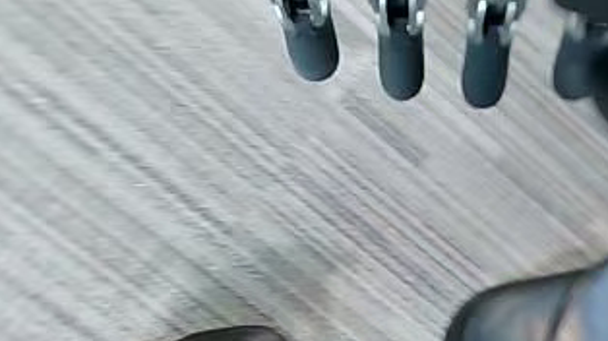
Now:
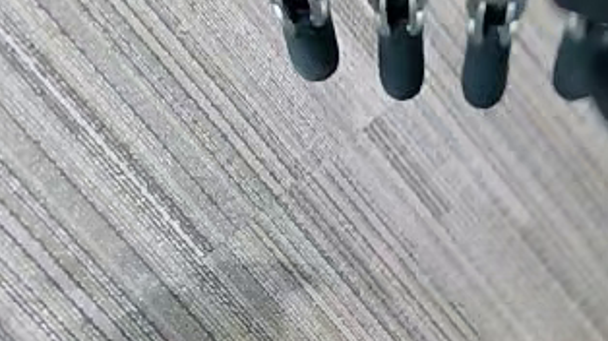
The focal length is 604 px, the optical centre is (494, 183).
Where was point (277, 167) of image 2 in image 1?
[269, 151]
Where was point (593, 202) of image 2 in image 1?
[558, 129]
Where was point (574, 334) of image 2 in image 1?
[557, 245]
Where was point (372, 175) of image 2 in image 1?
[353, 142]
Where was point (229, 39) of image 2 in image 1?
[202, 47]
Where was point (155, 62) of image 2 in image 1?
[146, 81]
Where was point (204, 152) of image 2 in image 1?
[203, 150]
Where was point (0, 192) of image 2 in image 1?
[48, 216]
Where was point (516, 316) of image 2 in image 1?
[502, 241]
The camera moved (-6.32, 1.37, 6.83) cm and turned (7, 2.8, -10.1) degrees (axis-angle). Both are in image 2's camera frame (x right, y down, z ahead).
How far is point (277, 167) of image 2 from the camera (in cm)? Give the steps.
In image 1: (269, 151)
Lens distortion: small
With the camera's turn undone = (269, 151) rotated by (-7, -2.8, 10.1) degrees = (238, 182)
Disparity in x = 238 − 277 = -39 px
Pixels from centre = 238 − 494 = -256 px
Depth = (focal length × move right − pixels from centre × move ahead) / disparity = (604 × (-6.32) − (-256) × 6.83) / (-39) = (-3817.28 − (-1748.48)) / (-39) = -2068.8 / (-39) = 53.0 cm
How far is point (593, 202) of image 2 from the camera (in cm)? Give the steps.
In image 1: (558, 129)
Lens distortion: small
With the camera's turn undone = (558, 129) rotated by (-7, -2.8, 10.1) degrees = (530, 212)
Disparity in x = 530 − 593 = -63 px
Pixels from centre = 530 − 494 = 36 px
Depth = (focal length × move right − pixels from centre × move ahead) / disparity = (604 × (-6.32) − 36 × 6.83) / (-63) = (-3817.28 − 245.88) / (-63) = -4063.16 / (-63) = 64.5 cm
